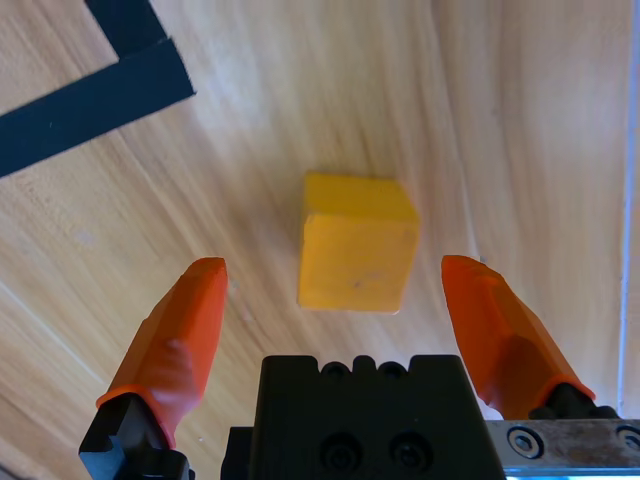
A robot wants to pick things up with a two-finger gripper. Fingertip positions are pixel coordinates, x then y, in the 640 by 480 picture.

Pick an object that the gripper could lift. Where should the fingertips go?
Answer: [[273, 222], [421, 234]]

